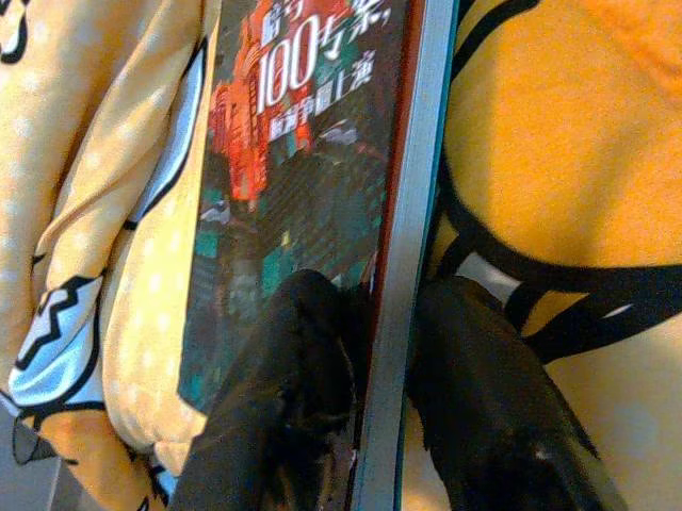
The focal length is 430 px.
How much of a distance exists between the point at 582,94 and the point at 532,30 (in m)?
0.02

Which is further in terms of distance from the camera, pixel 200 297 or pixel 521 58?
pixel 200 297

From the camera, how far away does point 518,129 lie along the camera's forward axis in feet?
0.33

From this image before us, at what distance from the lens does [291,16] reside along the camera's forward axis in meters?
0.15

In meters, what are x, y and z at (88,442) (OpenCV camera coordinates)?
(-0.176, 0.135, 0.306)

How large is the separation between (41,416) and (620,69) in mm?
370

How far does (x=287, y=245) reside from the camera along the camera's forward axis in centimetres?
13.8

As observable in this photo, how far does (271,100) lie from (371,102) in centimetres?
6.3

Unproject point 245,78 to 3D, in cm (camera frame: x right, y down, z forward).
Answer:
(-3.9, -7.3, 18.0)

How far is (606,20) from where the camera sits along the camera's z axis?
0.301 ft

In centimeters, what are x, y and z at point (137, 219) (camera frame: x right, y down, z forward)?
(-12.3, -2.0, 26.6)

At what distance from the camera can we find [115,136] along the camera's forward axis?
0.807 feet

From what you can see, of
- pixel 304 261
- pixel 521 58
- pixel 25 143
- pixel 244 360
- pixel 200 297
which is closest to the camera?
pixel 244 360

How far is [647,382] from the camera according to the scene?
0.267ft

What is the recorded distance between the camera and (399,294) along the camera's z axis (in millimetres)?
94

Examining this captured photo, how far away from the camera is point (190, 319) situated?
207 mm

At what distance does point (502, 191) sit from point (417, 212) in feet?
0.07

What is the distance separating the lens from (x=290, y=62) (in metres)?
0.15

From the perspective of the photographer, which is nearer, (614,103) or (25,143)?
(614,103)

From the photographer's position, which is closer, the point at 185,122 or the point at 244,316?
the point at 244,316

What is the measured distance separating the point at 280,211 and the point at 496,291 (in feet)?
0.24

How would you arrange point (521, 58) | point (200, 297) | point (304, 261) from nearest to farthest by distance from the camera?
point (521, 58)
point (304, 261)
point (200, 297)

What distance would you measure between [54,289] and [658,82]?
0.31 meters
